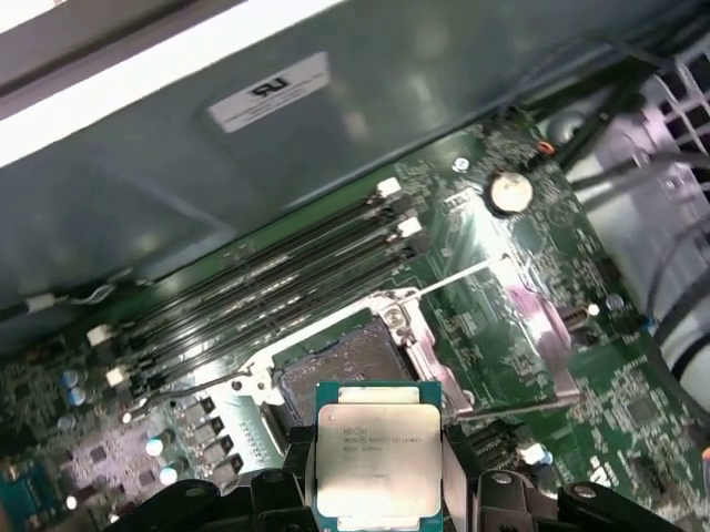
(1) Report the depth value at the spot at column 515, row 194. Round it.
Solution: 8 in
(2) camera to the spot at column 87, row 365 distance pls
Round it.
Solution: 8 in
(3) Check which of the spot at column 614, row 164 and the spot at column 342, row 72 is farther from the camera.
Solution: the spot at column 614, row 164
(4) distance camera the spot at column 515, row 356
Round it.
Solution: 8 in
